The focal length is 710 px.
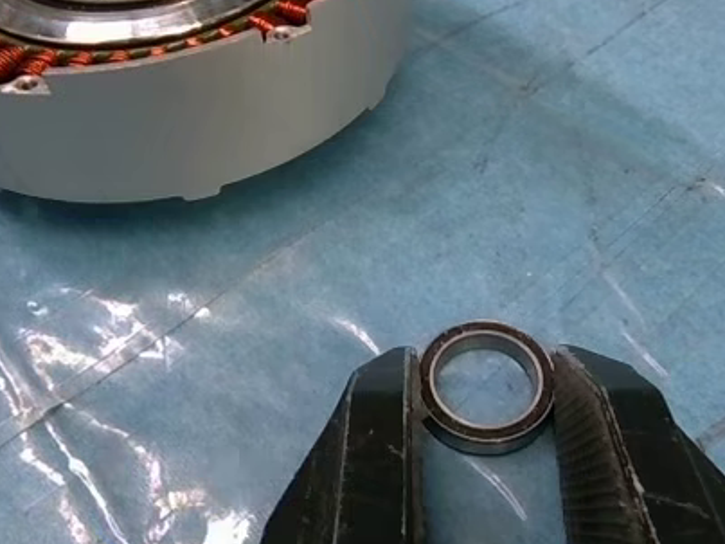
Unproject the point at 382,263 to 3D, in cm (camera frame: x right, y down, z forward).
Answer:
(0.4, -0.1, 12.3)

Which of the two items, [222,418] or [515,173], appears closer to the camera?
[222,418]

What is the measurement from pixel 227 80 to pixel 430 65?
0.06m

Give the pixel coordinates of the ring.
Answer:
[484,386]

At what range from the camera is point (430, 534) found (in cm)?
9.4

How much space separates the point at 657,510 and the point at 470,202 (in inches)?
3.00

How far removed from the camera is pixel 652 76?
151mm

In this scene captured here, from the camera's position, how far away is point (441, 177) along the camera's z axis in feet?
0.44

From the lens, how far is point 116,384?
0.367 ft

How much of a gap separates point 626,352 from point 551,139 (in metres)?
0.05

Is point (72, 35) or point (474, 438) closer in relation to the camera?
point (474, 438)

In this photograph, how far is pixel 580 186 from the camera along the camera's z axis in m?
0.13

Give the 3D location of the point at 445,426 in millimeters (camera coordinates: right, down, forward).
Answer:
(12, 22, 100)

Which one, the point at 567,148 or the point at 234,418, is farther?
the point at 567,148

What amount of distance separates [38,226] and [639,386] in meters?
0.11

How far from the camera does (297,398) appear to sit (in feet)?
0.35

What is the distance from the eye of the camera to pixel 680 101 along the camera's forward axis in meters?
0.15

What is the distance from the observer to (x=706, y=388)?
4.17 inches
